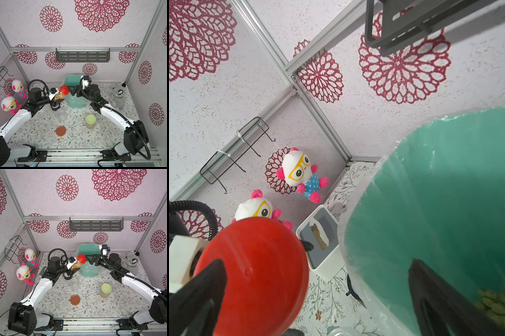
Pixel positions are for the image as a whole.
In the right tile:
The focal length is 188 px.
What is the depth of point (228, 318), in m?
0.10
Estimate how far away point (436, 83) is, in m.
0.41
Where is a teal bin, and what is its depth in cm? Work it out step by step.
Location: (488, 189)
Edge pixels: (455, 115), (482, 289)
Span in the image = √((482 - 455)² + (289 - 115)²) = 176 px
Real span ≈ 24.5 cm
Depth = focal length × real span / span in the image = 188 × 24.5 / 176 = 26.2 cm
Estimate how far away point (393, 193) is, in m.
0.24
